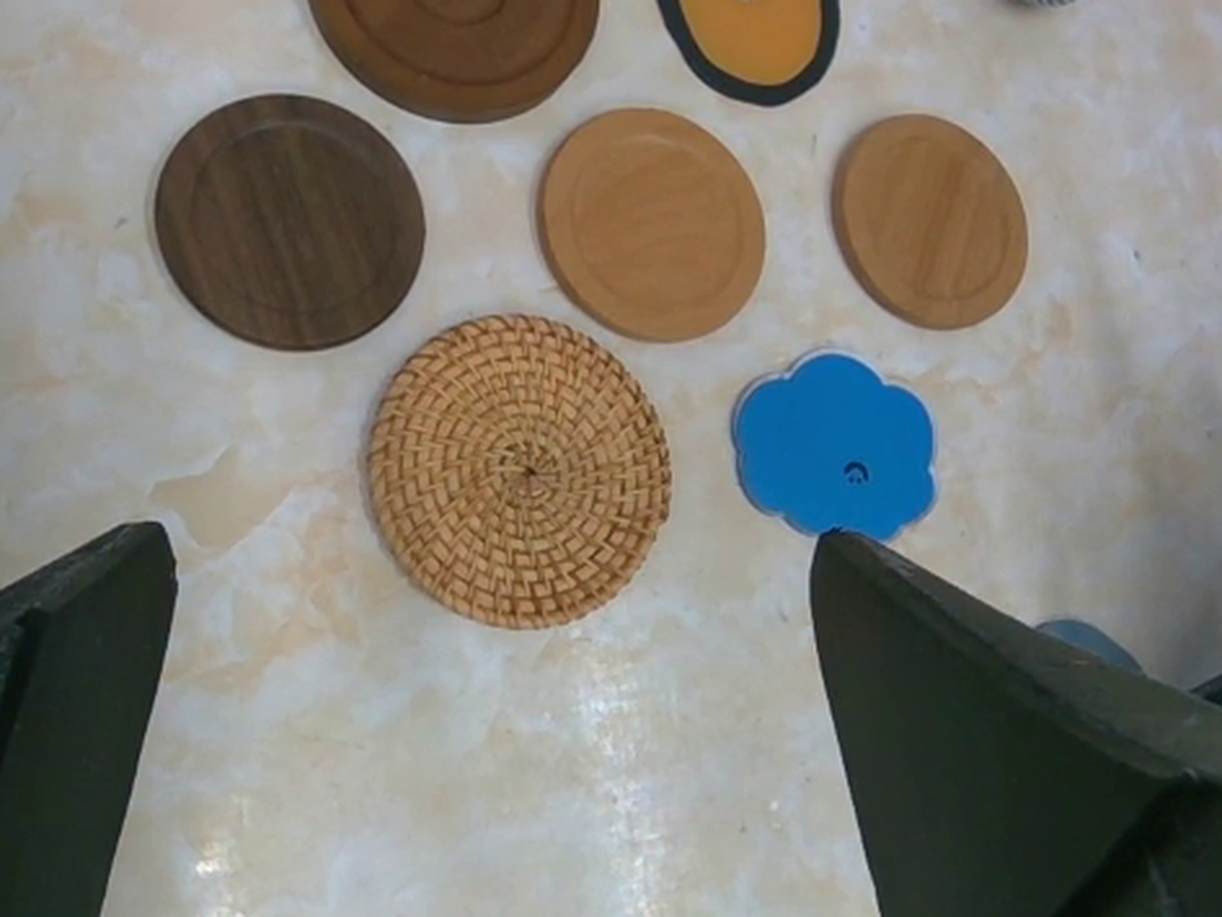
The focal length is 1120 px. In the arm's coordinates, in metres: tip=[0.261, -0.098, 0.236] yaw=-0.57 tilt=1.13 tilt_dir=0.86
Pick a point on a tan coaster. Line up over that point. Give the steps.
Tan coaster: pixel (515, 453)
Going straight down, the gripper lands at: (292, 634)
Gap right in the picture ≈ 0.072 m
Gap up in the picture ≈ 0.062 m
Picture right, in the arm's axes = (cos(yaw), sin(yaw)) = (cos(-0.57), sin(-0.57)) = (0.842, -0.540)
Picture up, in the arm's axes = (-sin(yaw), cos(yaw)) = (0.540, 0.842)
Move = gap right · picture right + gap up · picture up = 0.072 · (0.842, -0.540) + 0.062 · (0.540, 0.842) = (0.094, 0.013) m
New position = tip + move = (0.261, -0.098) + (0.094, 0.013) = (0.355, -0.085) m
Length of the move = √(0.094² + 0.013²) = 0.095 m
Lined up before moving (within 0.02 m)? 0.095 ≥ 0.02, so no
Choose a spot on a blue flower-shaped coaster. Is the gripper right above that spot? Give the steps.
Blue flower-shaped coaster: pixel (833, 435)
Going straight down, the gripper lands at: (292, 634)
Gap right in the picture ≈ 0.199 m
Gap up in the picture ≈ 0.077 m
Picture right, in the arm's axes = (cos(yaw), sin(yaw)) = (cos(-0.57), sin(-0.57)) = (0.842, -0.540)
Picture up, in the arm's axes = (-sin(yaw), cos(yaw)) = (0.540, 0.842)
Move = gap right · picture right + gap up · picture up = 0.199 · (0.842, -0.540) + 0.077 · (0.540, 0.842) = (0.209, -0.043) m
New position = tip + move = (0.261, -0.098) + (0.209, -0.043) = (0.470, -0.141) m
Length of the move = √(0.209² + (-0.043)²) = 0.213 m
Lined up (within 0.02 m)? 0.213 ≥ 0.02, so no
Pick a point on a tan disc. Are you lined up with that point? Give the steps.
Tan disc: pixel (652, 207)
Going straight down, the gripper lands at: (292, 634)
Gap right in the picture ≈ 0.125 m
Gap up in the picture ≈ 0.157 m
Picture right, in the arm's axes = (cos(yaw), sin(yaw)) = (cos(-0.57), sin(-0.57)) = (0.842, -0.540)
Picture up, in the arm's axes = (-sin(yaw), cos(yaw)) = (0.540, 0.842)
Move = gap right · picture right + gap up · picture up = 0.125 · (0.842, -0.540) + 0.157 · (0.540, 0.842) = (0.190, 0.065) m
New position = tip + move = (0.261, -0.098) + (0.190, 0.065) = (0.451, -0.033) m
Length of the move = √(0.190² + 0.065²) = 0.201 m
Lined up (within 0.02 m)? 0.201 ≥ 0.02, so no
